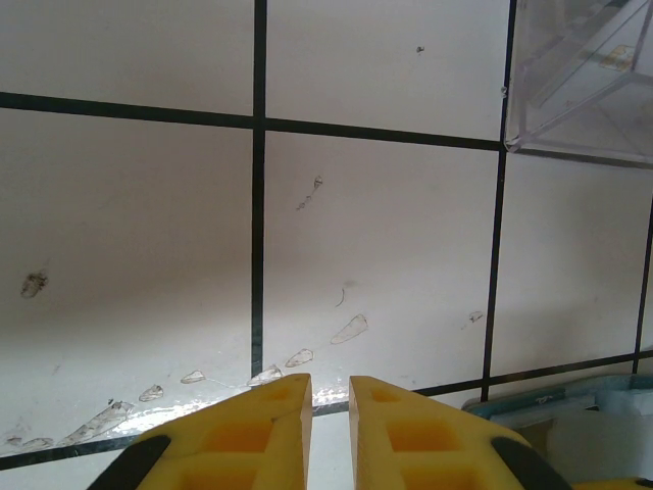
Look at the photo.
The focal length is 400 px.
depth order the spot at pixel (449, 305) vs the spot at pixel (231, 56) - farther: the spot at pixel (449, 305)
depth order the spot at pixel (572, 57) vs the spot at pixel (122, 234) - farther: the spot at pixel (572, 57)
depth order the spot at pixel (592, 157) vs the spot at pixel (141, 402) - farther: the spot at pixel (592, 157)
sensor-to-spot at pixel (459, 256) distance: 6.4 in
